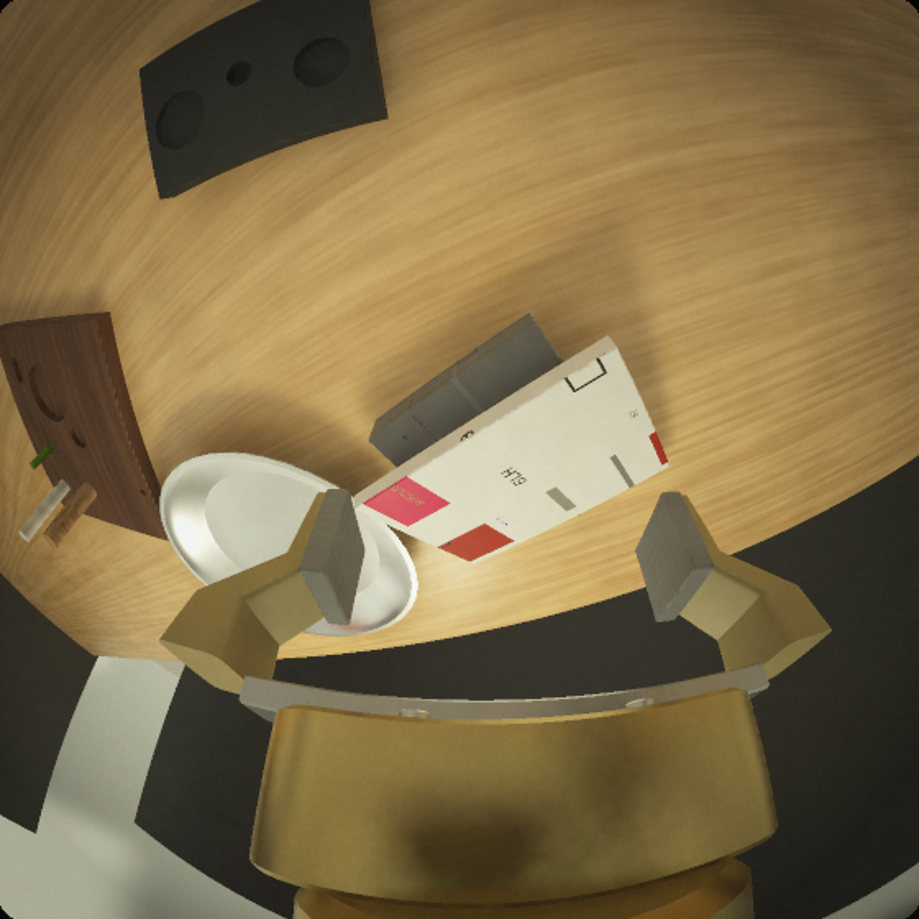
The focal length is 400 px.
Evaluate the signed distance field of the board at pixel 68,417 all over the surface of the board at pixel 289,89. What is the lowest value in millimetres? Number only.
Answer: 70
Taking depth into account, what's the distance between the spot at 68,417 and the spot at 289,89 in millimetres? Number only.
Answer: 217
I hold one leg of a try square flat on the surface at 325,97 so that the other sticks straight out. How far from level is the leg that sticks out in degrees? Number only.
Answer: 90
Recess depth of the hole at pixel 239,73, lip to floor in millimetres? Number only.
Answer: 5
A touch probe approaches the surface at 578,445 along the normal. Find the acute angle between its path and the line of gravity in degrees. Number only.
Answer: 17
